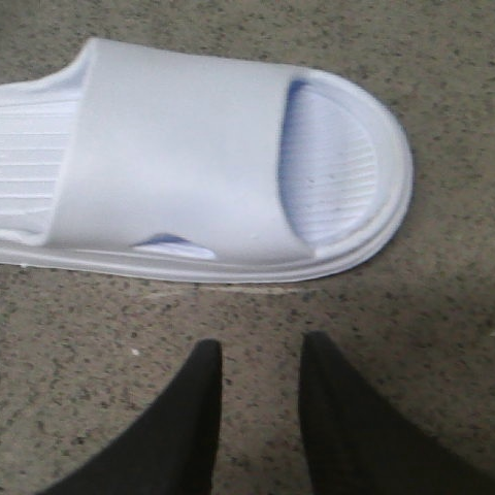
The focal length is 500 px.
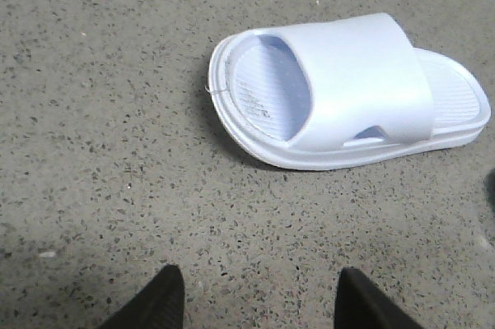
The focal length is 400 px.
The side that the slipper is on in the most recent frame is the right.
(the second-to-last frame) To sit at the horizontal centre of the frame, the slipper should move right.
